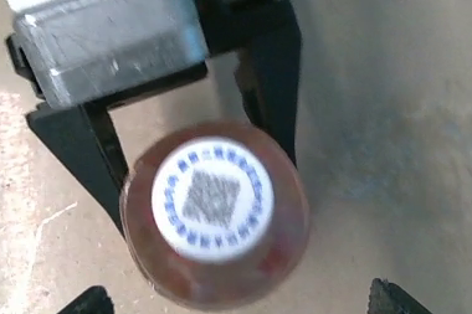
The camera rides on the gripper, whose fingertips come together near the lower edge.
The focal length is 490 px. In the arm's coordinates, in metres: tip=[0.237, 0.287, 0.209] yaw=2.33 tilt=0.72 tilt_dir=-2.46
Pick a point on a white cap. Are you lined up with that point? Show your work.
White cap: pixel (211, 189)
Spot straight below the gripper: (231, 291)
Offset right in the image ≈ -0.006 m
Offset up in the image ≈ 0.027 m
Image right, in the arm's axes = (cos(yaw), sin(yaw)) = (cos(2.33), sin(2.33)) = (-0.688, 0.725)
Image up, in the arm's axes = (-sin(yaw), cos(yaw)) = (-0.725, -0.688)
Move = offset right × image right + offset up × image up = -0.006 × (-0.688, 0.725) + 0.027 × (-0.725, -0.688) = (-0.015, -0.023) m
Target = tip + move = (0.237, 0.287) + (-0.015, -0.023) = (0.222, 0.264) m
Distance to move = √((-0.015)² + (-0.023)²) = 0.027 m
Lined up (within 0.02 m)? 0.027 ≥ 0.02, so no
